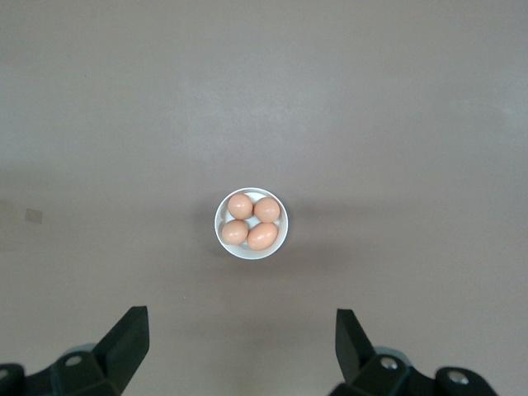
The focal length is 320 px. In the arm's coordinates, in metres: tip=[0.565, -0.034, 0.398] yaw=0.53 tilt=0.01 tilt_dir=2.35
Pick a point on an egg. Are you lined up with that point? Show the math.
Egg: pixel (262, 234)
Spot straight below the gripper: (257, 212)
Error right in the image ≈ 0.008 m
Error up in the image ≈ -0.037 m
Image right, in the arm's axes = (cos(yaw), sin(yaw)) = (cos(0.53), sin(0.53)) = (0.863, 0.506)
Image up, in the arm's axes = (-sin(yaw), cos(yaw)) = (-0.506, 0.863)
Move = error right × image right + error up × image up = 0.008 × (0.863, 0.506) + (-0.037) × (-0.506, 0.863) = (0.026, -0.028) m
New position = tip + move = (0.565, -0.034) + (0.026, -0.028) = (0.591, -0.062) m
Length of the move = √(0.026² + (-0.028)²) = 0.038 m
Lined up (within 0.02 m)? 0.038 ≥ 0.02, so no
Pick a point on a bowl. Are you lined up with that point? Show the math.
Bowl: pixel (241, 251)
Spot straight below the gripper: (257, 212)
Error right in the image ≈ -0.028 m
Error up in the image ≈ -0.066 m
Image right, in the arm's axes = (cos(yaw), sin(yaw)) = (cos(0.53), sin(0.53)) = (0.863, 0.506)
Image up, in the arm's axes = (-sin(yaw), cos(yaw)) = (-0.506, 0.863)
Move = error right × image right + error up × image up = -0.028 × (0.863, 0.506) + (-0.066) × (-0.506, 0.863) = (0.009, -0.071) m
New position = tip + move = (0.565, -0.034) + (0.009, -0.071) = (0.574, -0.105) m
Length of the move = √(0.009² + (-0.071)²) = 0.072 m
Lined up (within 0.02 m)? 0.072 ≥ 0.02, so no
